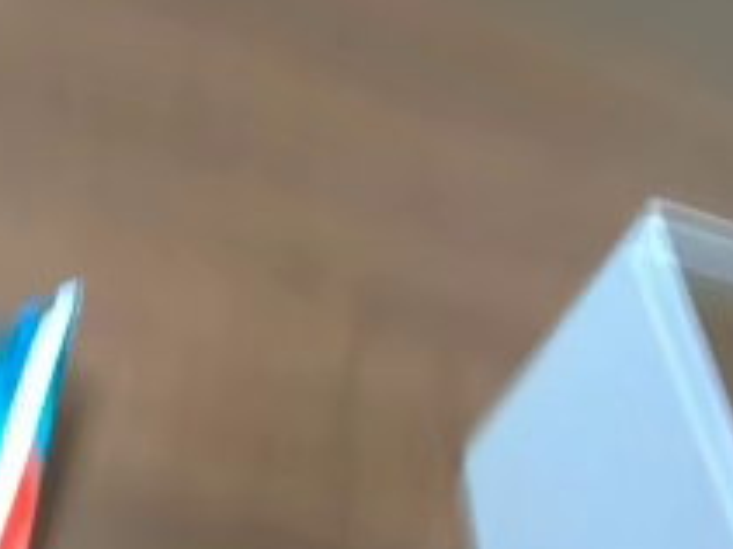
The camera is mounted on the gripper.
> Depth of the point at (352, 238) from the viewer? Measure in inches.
16.1 inches
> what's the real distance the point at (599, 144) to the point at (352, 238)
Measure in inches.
7.4 inches
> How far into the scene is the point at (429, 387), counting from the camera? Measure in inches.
14.4 inches
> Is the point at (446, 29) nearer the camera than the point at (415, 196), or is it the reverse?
the point at (415, 196)
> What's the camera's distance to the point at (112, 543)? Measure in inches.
10.8 inches
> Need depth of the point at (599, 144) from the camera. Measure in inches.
21.6 inches
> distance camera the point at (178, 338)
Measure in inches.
13.2 inches
